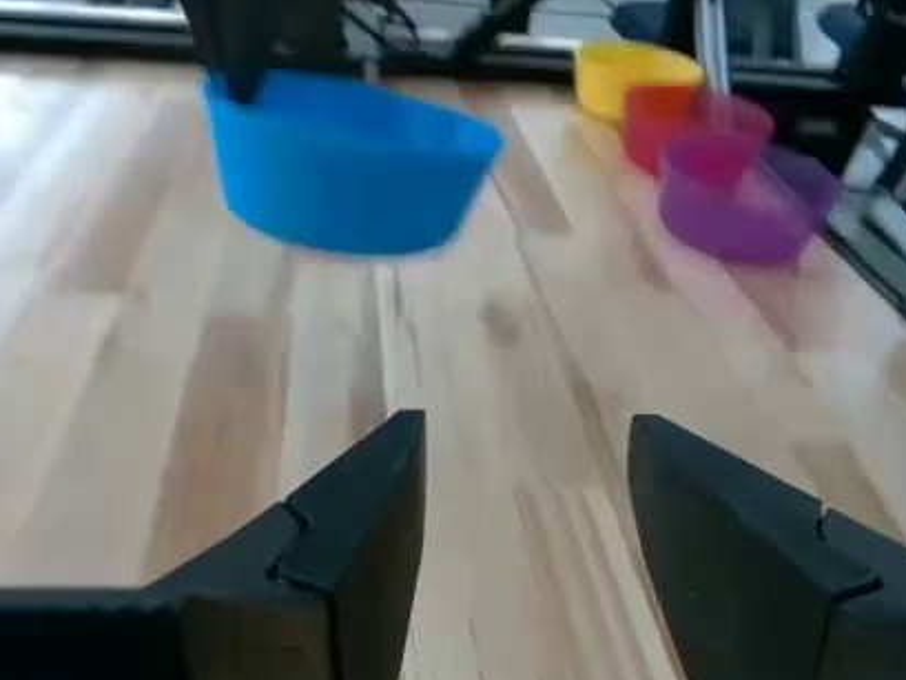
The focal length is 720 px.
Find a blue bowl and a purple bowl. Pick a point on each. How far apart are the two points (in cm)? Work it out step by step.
Blue bowl: at (353, 162), depth ≈ 24.3 cm
Purple bowl: at (752, 218), depth ≈ 48.8 cm
Gap in the image plane ≈ 23.4 cm
Depth gap = 48.8 - 24.3 = 24.5 cm
Total distance = √(gap in the image plane² + depth gap²) = √(23.4² + 24.5²) = 33.9 cm
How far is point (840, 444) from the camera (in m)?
0.358
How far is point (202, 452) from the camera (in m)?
0.313
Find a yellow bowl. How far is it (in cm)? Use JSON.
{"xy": [619, 63], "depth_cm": 69.5}
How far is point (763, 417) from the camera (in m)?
0.369
